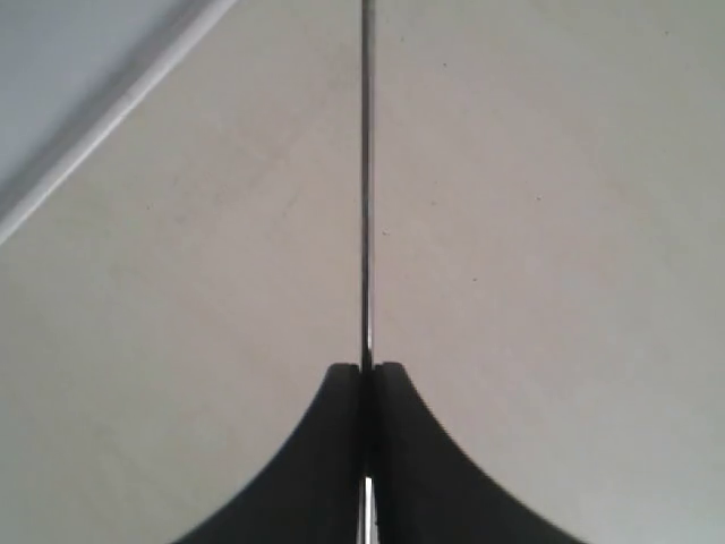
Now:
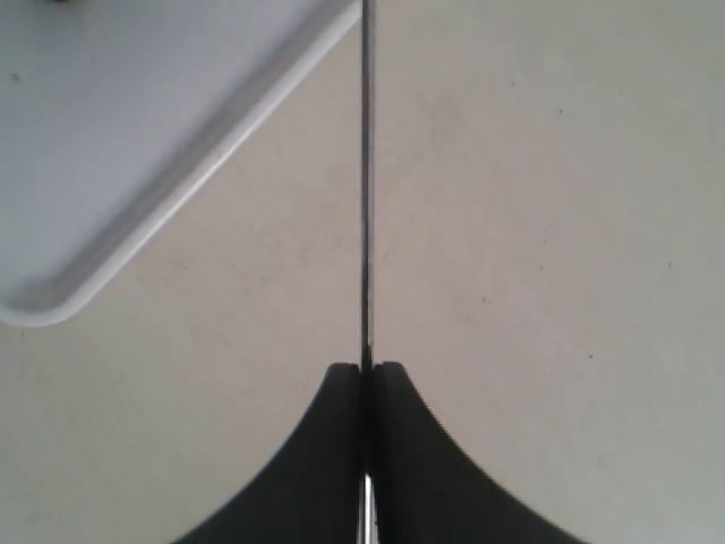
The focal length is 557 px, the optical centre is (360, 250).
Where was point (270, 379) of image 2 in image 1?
[188, 316]
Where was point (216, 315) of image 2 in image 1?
[133, 257]
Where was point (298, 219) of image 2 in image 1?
[212, 163]
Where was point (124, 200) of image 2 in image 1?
[33, 143]
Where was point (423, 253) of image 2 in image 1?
[332, 195]
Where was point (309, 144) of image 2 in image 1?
[221, 91]
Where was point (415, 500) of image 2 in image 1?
on the gripper
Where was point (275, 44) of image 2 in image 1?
out of view
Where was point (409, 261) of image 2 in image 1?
[319, 202]
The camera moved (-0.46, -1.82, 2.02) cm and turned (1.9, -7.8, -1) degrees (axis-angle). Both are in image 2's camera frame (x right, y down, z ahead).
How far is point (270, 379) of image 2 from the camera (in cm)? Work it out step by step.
In image 1: (188, 316)
Lens distortion: small
With the camera's turn undone = (188, 316) rotated by (-1.9, 7.8, 1) degrees = (266, 330)
Parallax in y = 330 - 379 = -49 px
Pixels from centre = 330 - 250 = 80 px
Depth = (focal length * move down - pixels from centre * move ahead) / parallax = (557 * (-1.82) - 80 * 2.02) / (-49) = (-1013.74 - 161.6) / (-49) = -1175.34 / (-49) = 24.0 cm
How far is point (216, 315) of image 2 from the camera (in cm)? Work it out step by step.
In image 1: (133, 257)
Lens distortion: small
With the camera's turn undone = (133, 257) rotated by (-1.9, 7.8, 1) degrees = (217, 272)
Parallax in y = 272 - 315 = -43 px
Pixels from centre = 272 - 250 = 22 px
Depth = (focal length * move down - pixels from centre * move ahead) / parallax = (557 * (-1.82) - 22 * 2.02) / (-43) = (-1013.74 - 44.44) / (-43) = -1058.18 / (-43) = 24.6 cm
